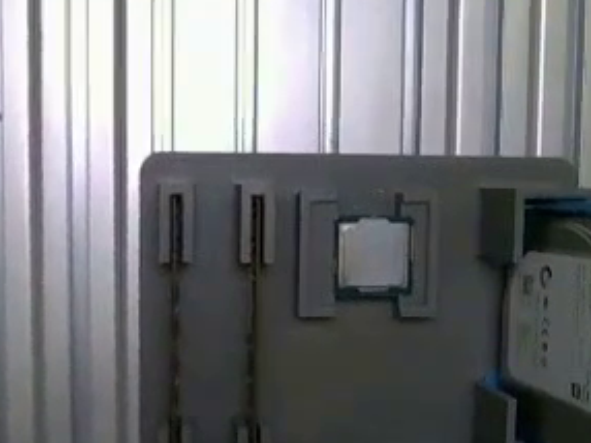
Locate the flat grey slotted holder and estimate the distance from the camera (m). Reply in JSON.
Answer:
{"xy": [356, 396], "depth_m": 0.392}

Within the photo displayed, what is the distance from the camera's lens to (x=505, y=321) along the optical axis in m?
0.39

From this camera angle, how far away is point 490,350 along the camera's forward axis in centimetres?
40.2

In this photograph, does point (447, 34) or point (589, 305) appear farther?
point (447, 34)

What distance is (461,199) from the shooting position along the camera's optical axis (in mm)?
397

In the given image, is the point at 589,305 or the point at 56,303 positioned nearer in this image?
the point at 589,305

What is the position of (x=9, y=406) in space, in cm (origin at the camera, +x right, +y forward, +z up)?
(-13.6, 37.2, -8.8)

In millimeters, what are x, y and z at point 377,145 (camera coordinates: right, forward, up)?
(37, 396, 35)

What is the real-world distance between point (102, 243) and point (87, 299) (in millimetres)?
28

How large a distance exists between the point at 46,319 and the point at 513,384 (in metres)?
0.22

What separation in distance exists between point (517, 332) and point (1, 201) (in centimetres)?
24.5

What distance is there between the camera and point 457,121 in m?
0.40

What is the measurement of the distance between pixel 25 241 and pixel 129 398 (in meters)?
0.09

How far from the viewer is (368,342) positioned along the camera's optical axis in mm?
391

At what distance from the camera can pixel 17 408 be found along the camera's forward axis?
1.221ft

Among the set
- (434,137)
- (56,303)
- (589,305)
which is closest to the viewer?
(589,305)

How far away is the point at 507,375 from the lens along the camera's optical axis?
0.39 metres

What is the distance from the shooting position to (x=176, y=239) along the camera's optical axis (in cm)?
36.1
